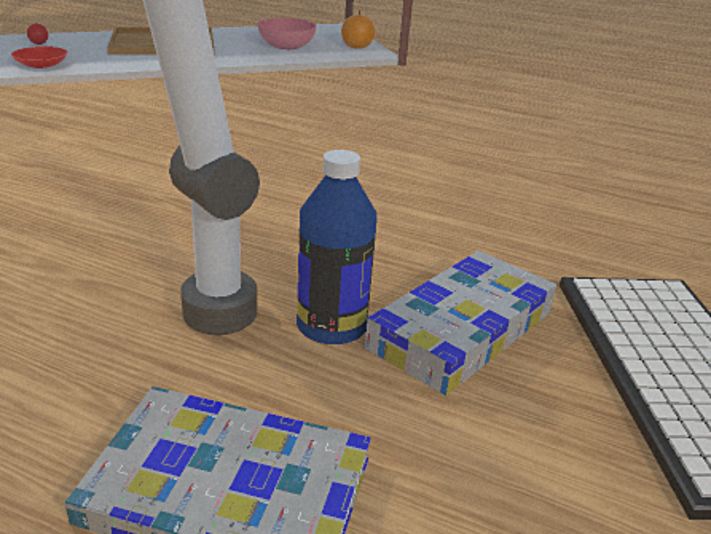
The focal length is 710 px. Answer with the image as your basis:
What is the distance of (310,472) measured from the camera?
478mm

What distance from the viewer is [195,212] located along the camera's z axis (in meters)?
0.594

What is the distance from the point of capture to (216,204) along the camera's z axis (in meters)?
0.570

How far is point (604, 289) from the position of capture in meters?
0.722

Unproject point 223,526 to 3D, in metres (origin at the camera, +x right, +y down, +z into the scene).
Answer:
(-0.083, 0.163, 0.434)

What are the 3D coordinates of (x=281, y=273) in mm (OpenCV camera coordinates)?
(-79, 7, 739)

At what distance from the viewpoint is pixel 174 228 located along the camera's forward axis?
807 millimetres

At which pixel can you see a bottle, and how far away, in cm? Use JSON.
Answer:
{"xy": [335, 254], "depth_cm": 59.1}

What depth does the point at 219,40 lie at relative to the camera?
59.01 inches

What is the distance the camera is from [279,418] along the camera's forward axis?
521mm

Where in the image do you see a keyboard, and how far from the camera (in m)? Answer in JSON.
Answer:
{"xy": [708, 408], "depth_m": 0.574}

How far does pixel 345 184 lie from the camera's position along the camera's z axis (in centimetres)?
58.1

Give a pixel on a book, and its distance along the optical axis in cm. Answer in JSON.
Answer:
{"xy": [227, 488], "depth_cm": 46.0}
